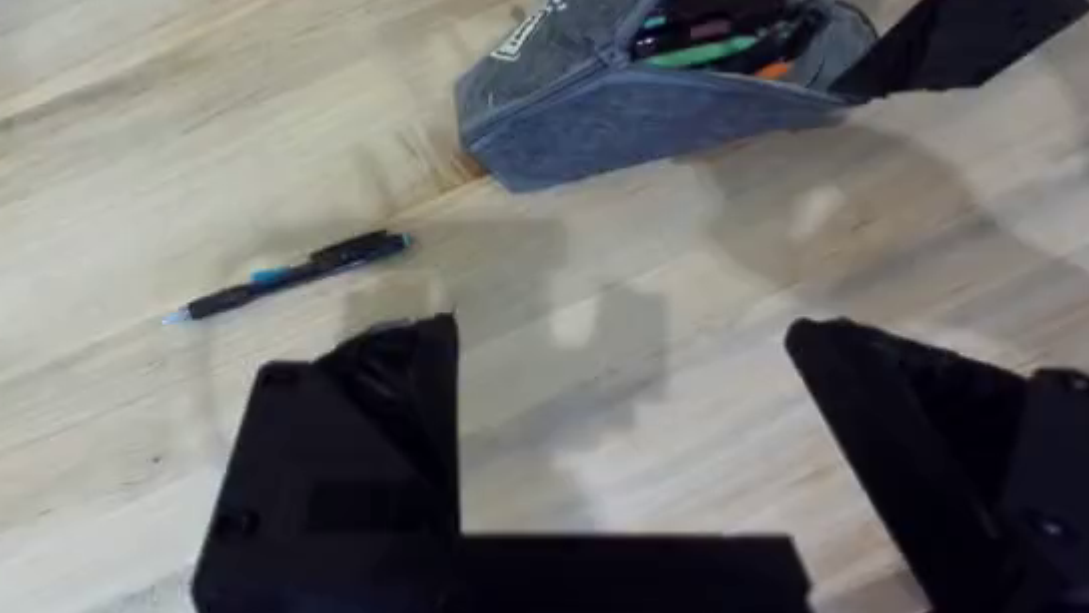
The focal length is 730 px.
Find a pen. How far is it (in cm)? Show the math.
Pixel: (375, 245)
Edge pixels: (169, 315), (406, 236)
Size in pixels = √((406 - 169)² + (315 - 236)²) = 250 px
Actual size ≈ 14.4 cm
Depth = focal length · actual size / size in pixels = 730 · 14.4 / 250 = 42.0 cm
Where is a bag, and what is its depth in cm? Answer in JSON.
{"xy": [575, 113], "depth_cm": 36.1}
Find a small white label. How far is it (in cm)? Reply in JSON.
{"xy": [509, 51], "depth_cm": 39.5}
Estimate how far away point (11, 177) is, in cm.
41.4
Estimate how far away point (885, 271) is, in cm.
45.4
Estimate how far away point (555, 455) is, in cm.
43.7
